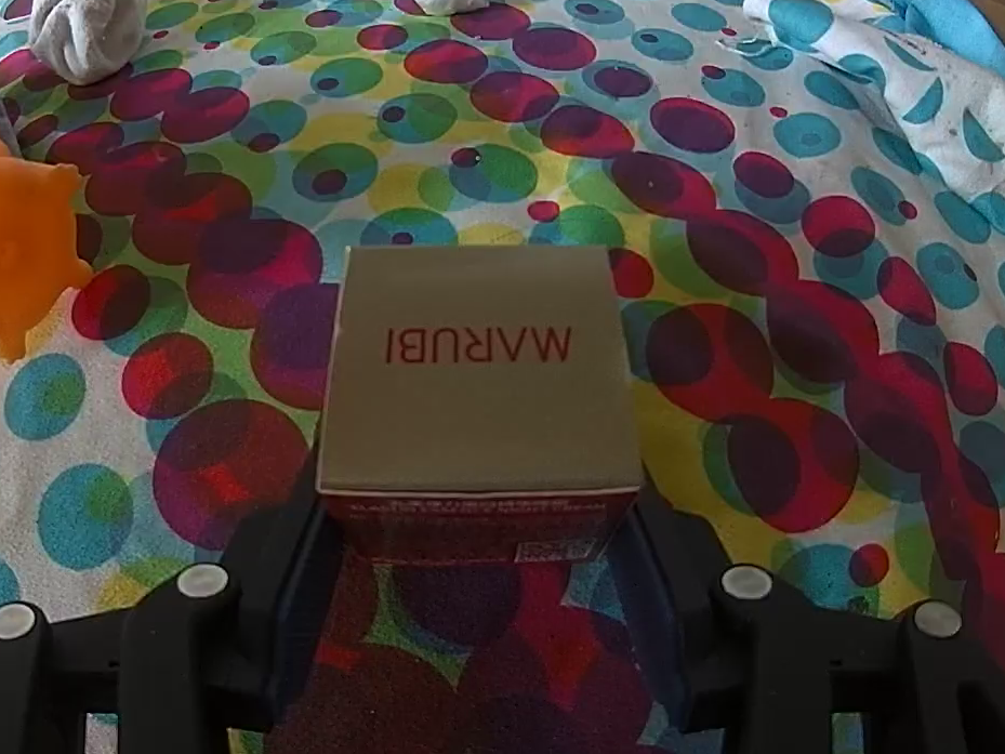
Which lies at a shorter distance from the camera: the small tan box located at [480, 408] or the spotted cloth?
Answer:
the small tan box
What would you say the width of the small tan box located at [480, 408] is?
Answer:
4.4 centimetres
